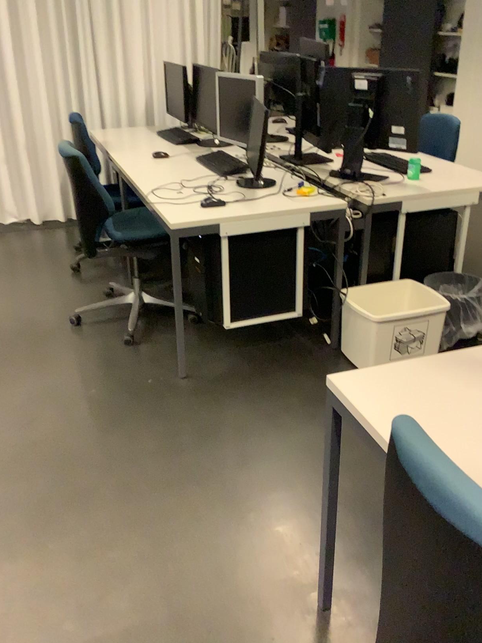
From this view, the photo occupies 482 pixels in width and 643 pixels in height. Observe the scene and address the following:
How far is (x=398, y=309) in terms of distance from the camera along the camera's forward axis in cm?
274

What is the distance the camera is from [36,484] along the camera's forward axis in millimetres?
2214

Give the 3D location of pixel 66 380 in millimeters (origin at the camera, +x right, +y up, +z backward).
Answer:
(-780, -264, -2832)

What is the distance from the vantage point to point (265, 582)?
1839 mm

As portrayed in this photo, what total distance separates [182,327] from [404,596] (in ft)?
7.69

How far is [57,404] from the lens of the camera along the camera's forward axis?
2663mm

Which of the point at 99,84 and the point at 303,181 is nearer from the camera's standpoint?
the point at 303,181

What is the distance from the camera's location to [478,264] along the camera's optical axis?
125 inches

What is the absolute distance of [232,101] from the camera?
346 centimetres

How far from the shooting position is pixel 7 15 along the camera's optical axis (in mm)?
4278

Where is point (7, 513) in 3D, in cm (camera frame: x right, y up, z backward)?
(-76, -63, -208)

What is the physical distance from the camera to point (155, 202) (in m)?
2.85

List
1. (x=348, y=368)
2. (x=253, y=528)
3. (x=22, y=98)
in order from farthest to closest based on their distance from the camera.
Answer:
1. (x=22, y=98)
2. (x=348, y=368)
3. (x=253, y=528)

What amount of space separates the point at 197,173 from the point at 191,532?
1.83 metres

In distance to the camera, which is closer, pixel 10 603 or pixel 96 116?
pixel 10 603

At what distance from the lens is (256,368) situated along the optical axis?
2.91m

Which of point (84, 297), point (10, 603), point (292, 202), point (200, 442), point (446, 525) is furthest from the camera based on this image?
point (84, 297)

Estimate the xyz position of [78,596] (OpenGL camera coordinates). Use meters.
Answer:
(-0.46, -0.77, -1.80)

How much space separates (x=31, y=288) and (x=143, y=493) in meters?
2.00

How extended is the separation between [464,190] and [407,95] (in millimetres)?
903

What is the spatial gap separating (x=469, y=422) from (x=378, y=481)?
36.0 inches

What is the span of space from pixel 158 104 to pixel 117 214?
2.04 meters

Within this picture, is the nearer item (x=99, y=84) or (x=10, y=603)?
(x=10, y=603)
